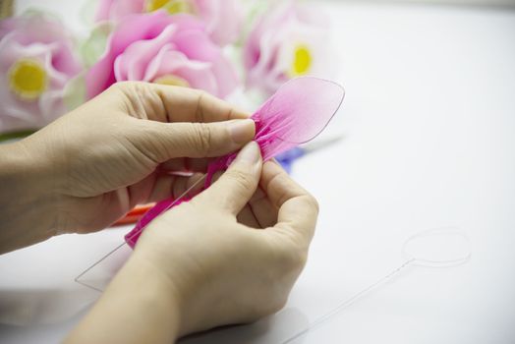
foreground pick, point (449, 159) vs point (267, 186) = point (267, 186)
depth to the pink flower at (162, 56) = 68.9 centimetres
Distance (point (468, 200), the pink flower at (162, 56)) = 27.8 centimetres
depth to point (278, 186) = 61.8 centimetres
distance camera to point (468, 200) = 69.7 centimetres
